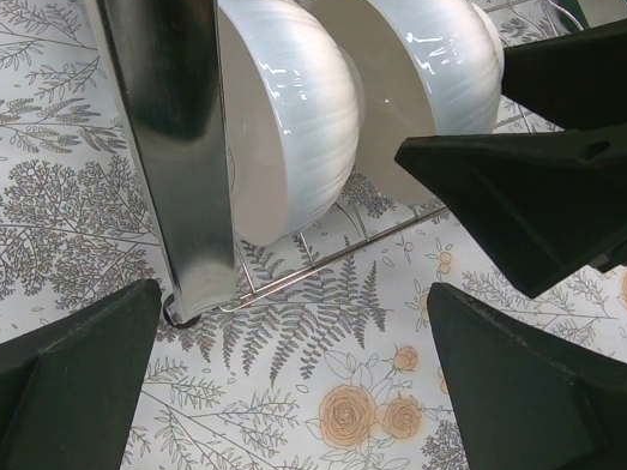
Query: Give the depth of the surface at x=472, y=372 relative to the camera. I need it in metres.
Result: 0.115 metres from the camera.
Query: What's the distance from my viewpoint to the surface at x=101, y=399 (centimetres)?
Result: Roughly 10.7 centimetres.
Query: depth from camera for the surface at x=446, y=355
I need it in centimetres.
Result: Approximately 13.6 centimetres.
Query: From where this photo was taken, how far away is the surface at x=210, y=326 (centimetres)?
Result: The depth is 28.9 centimetres.
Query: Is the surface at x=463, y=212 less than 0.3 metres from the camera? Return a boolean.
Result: True
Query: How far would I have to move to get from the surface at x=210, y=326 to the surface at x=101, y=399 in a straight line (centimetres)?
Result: ~18.4 centimetres
